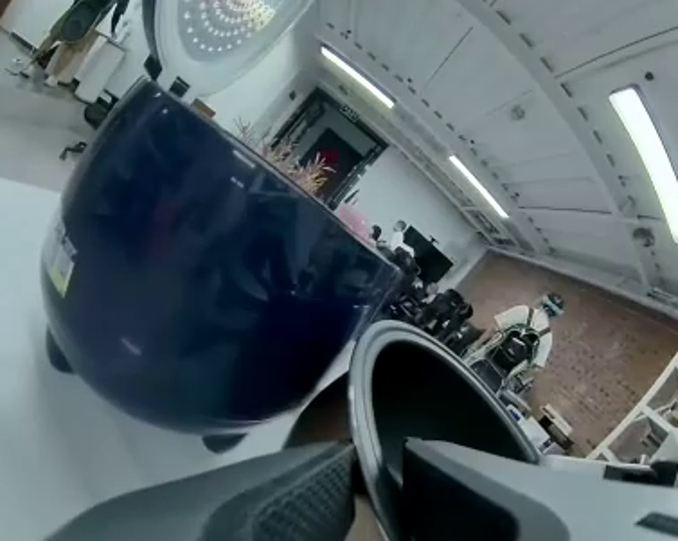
Operator: I'd like the distance from the camera to the spot at (554, 425). Report lengths in m.
Robot: 1.74 meters
Operator: Work out how far the spot at (578, 320) is from the camera's viewpoint. Report lengths in m.
Robot: 2.56 meters
Operator: Please tell me whether the spot at (596, 306) or the spot at (535, 331) is farther from the camera.
Robot: the spot at (596, 306)
Operator: how far away is the spot at (601, 277) from the camera in this shot
Report lengths in m.
Robot: 2.53 meters
Operator: In this picture, how far from the camera is the spot at (567, 335) in m?
Robot: 2.58 meters
Operator: In the actual world, the spot at (578, 320) is how far from the spot at (596, 306) in m?
Robot: 0.29 meters
Operator: What is the distance between the camera and the spot at (601, 261) in m?
Robot: 2.66 meters
